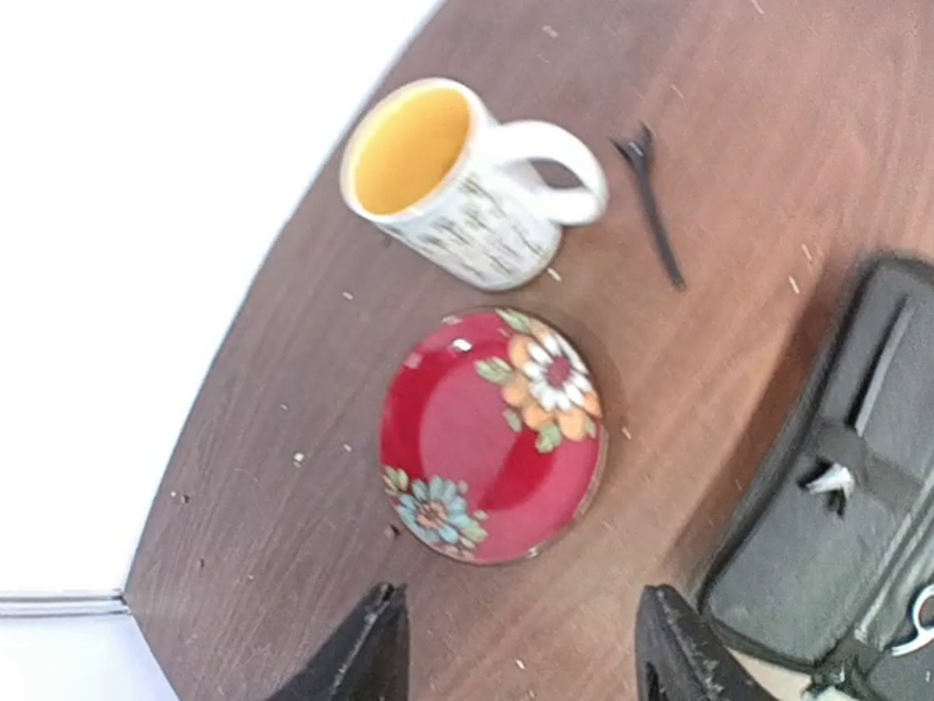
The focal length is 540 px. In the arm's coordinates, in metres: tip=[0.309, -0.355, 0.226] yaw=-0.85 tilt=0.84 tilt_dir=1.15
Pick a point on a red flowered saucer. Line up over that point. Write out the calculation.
Red flowered saucer: pixel (494, 436)
Spot straight below the gripper: (683, 538)
Gap right in the image ≈ -0.113 m
Gap up in the image ≈ 0.064 m
Image right, in the arm's axes = (cos(yaw), sin(yaw)) = (cos(-0.85), sin(-0.85)) = (0.660, -0.751)
Image up, in the arm's axes = (-sin(yaw), cos(yaw)) = (0.751, 0.660)
Move = gap right × image right + gap up × image up = -0.113 × (0.660, -0.751) + 0.064 × (0.751, 0.660) = (-0.027, 0.127) m
Target = tip + move = (0.309, -0.355) + (-0.027, 0.127) = (0.282, -0.228) m
Distance to move = √((-0.027)² + 0.127²) = 0.130 m
Lined up already (within 0.02 m)? 0.130 ≥ 0.02, so no
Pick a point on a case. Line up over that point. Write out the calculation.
Case: pixel (816, 580)
Spot straight below the gripper: (683, 538)
Gap right in the image ≈ 0.073 m
Gap up in the image ≈ -0.027 m
Image right, in the arm's axes = (cos(yaw), sin(yaw)) = (cos(-0.85), sin(-0.85)) = (0.660, -0.751)
Image up, in the arm's axes = (-sin(yaw), cos(yaw)) = (0.751, 0.660)
Move = gap right × image right + gap up × image up = 0.073 × (0.660, -0.751) + (-0.027) × (0.751, 0.660) = (0.028, -0.073) m
Target = tip + move = (0.309, -0.355) + (0.028, -0.073) = (0.337, -0.428) m
Distance to move = √(0.028² + (-0.073)²) = 0.078 m
Lined up already (within 0.02 m)? 0.078 ≥ 0.02, so no
